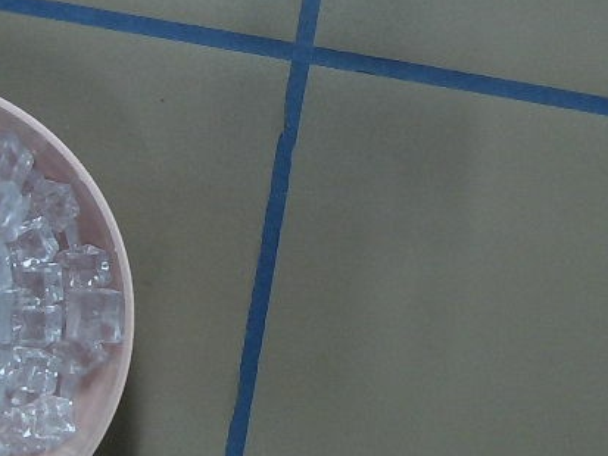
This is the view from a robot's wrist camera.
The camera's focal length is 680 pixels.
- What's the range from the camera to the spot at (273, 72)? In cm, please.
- Estimated at 38.2 centimetres.
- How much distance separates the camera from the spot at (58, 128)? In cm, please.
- 36.9 centimetres.
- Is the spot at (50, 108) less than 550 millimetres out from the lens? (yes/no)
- yes
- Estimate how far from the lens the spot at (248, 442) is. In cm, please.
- Looks like 36.9 centimetres.
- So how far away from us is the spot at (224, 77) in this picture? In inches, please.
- 14.9 inches, roughly.
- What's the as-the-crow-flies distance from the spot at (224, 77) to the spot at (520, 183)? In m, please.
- It's about 0.175 metres.
